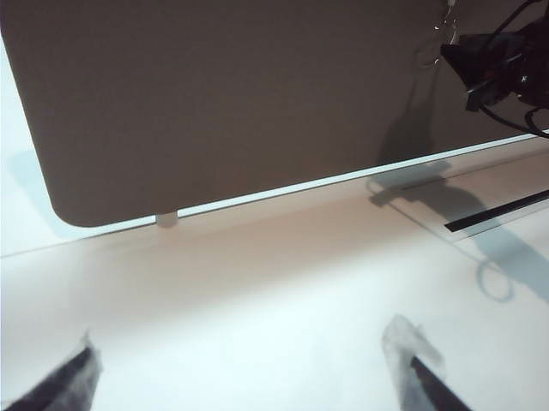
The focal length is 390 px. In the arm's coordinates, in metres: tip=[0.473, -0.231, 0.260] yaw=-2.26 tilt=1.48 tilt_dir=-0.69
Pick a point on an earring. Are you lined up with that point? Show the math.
Earring: at (429, 53)
Where the gripper would land if lowered straight down: below the image
Gap right in the image ≈ 0.172 m
Gap up in the image ≈ 0.408 m
Image right, in the arm's axes = (cos(yaw), sin(yaw)) = (cos(-2.26), sin(-2.26)) = (-0.636, -0.772)
Image up, in the arm's axes = (-sin(yaw), cos(yaw)) = (0.772, -0.636)
Move = gap right * image right + gap up * image up = 0.172 * (-0.636, -0.772) + 0.408 * (0.772, -0.636) = (0.206, -0.392) m
New position = tip + move = (0.473, -0.231) + (0.206, -0.392) = (0.679, -0.623) m
Distance to move = sqrt(0.206^2 + (-0.392)^2) = 0.443 m
Lined up (within 0.02 m)? 0.443 >= 0.02, so no
